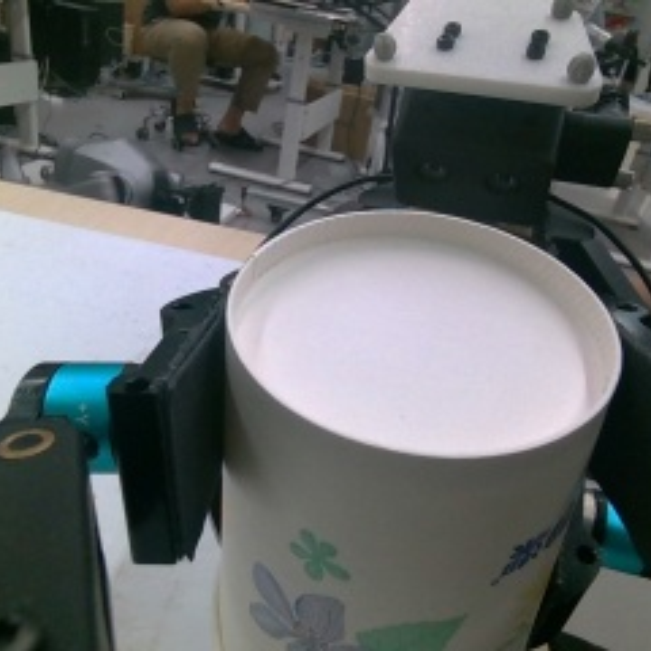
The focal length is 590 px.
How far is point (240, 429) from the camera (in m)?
0.08
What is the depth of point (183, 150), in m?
2.88
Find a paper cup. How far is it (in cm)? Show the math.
Pixel: (427, 345)
Edges: (228, 428), (591, 439)
Span in the image = √((591 − 228)² + (439 − 428)²) = 363 px
Actual span ≈ 4.8 cm
Distance = focal length × actual span ÷ span in the image = 590 × 4.8 ÷ 363 = 7.8 cm
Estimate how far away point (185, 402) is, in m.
0.08
